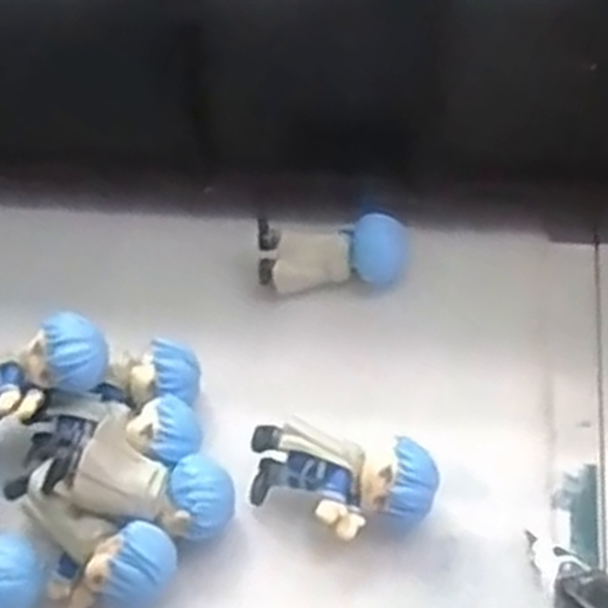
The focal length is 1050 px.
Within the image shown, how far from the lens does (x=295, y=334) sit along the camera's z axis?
0.44m

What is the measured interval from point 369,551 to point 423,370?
84mm

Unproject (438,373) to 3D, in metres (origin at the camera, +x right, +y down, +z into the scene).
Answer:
(0.053, 0.027, 0.413)

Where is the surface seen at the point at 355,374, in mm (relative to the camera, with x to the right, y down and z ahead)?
(20, 28, 416)

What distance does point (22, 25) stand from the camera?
445mm

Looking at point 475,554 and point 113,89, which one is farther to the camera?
point 113,89

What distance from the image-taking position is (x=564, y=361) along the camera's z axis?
41.5cm

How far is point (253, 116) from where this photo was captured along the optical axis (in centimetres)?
46.3

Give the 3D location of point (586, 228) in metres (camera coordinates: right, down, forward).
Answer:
(0.125, -0.033, 0.463)

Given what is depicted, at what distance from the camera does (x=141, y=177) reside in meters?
0.49

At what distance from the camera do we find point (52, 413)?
1.243 ft

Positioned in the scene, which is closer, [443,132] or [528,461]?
[528,461]

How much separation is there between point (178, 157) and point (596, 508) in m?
0.24

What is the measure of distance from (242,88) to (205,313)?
0.10 m

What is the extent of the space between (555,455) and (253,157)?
19.1cm

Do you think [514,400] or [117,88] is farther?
[117,88]

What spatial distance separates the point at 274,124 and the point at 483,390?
0.15 m

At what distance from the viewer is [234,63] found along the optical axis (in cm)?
44.3

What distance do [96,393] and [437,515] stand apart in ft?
0.42

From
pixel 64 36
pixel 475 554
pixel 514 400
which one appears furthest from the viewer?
pixel 64 36

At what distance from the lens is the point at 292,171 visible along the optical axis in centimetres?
48.2

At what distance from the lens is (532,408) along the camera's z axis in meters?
0.40

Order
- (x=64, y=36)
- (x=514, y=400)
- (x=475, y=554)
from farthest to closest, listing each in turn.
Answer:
(x=64, y=36)
(x=514, y=400)
(x=475, y=554)
